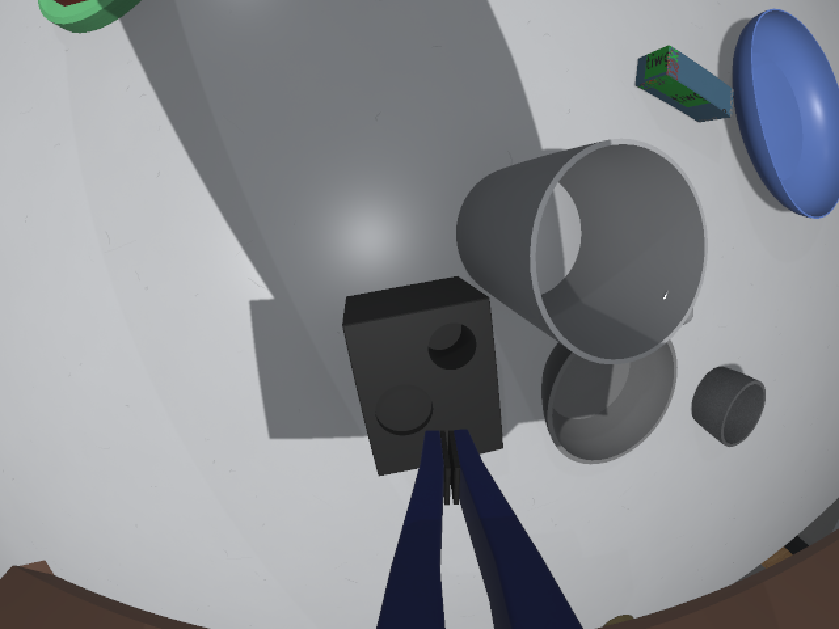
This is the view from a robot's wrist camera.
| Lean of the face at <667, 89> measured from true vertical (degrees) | 0 |
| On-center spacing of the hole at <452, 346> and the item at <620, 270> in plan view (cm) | 6.3 |
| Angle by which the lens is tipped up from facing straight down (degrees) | 17 |
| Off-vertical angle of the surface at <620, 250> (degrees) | 1 |
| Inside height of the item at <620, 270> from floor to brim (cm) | 8.9 |
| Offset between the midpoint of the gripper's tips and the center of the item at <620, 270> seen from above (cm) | 8.5 |
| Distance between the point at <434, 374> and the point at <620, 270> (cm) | 9.5 |
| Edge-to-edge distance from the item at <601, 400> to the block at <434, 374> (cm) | 3.0 |
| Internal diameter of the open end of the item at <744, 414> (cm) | 4.7 |
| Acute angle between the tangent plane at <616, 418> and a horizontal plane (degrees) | 68 |
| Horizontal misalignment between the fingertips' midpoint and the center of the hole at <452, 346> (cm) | 2.4 |
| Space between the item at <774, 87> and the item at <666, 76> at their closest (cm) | 0.9 |
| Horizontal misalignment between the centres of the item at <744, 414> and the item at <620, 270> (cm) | 20.9 |
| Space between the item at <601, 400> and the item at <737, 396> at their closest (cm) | 6.0 |
